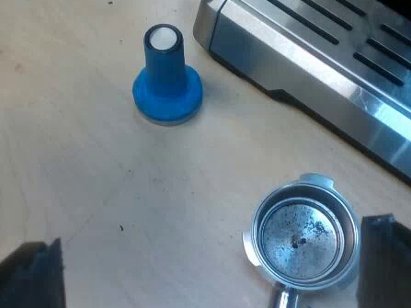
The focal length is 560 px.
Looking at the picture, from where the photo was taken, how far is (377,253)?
0.104 m

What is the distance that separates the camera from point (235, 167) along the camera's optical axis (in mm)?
393

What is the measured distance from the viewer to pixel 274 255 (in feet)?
1.051

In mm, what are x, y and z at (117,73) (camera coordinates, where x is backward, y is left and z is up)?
(-426, 67, 62)

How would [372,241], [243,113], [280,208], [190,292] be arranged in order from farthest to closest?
1. [243,113]
2. [190,292]
3. [280,208]
4. [372,241]

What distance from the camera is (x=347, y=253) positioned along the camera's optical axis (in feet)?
1.012

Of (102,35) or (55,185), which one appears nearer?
(55,185)

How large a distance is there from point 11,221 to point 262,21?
0.703 ft

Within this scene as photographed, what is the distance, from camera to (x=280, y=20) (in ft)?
1.241

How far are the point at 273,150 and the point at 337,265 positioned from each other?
112mm

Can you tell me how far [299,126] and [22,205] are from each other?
0.201 meters

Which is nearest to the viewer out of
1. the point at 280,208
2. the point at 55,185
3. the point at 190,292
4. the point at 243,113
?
the point at 280,208

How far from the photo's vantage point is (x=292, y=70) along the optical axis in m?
0.373

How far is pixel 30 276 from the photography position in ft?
0.304

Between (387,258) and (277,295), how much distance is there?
23.0 cm

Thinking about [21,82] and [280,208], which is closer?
[280,208]

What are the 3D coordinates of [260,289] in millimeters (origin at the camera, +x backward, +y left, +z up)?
(-357, -35, -85)

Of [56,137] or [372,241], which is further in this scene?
[56,137]

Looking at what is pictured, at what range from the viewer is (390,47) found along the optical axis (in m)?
0.371

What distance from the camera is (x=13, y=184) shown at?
38.4cm

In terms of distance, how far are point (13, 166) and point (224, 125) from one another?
5.91 inches

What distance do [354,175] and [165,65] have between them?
151 millimetres

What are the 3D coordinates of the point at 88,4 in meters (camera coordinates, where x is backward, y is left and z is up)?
(-0.454, 0.095, 0.122)
